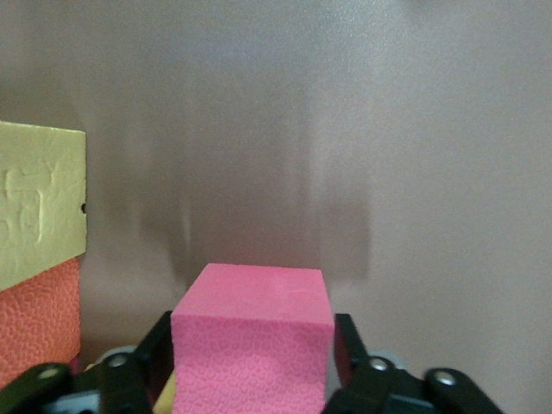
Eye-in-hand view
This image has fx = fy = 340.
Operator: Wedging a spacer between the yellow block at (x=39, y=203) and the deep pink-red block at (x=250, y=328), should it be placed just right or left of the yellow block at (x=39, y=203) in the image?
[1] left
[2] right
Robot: [2]
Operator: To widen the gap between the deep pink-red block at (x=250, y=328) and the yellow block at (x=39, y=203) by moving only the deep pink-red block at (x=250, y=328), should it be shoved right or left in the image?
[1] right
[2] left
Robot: [1]
